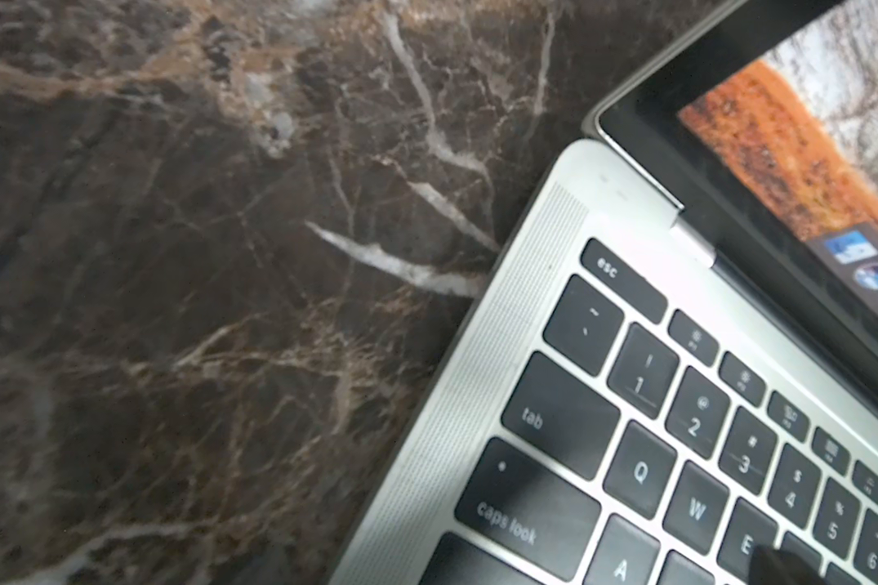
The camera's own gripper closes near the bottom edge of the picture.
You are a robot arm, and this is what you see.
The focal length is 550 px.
(1) Compute the lateral displacement of the keyboard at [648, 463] from the center of the fingertips. No need to be exact. Spell it out.
Solution: three centimetres to the right
(2) What's the approach-axis offset to the keyboard from the fingertips? No need to be exact. Spell it out.
Solution: three centimetres
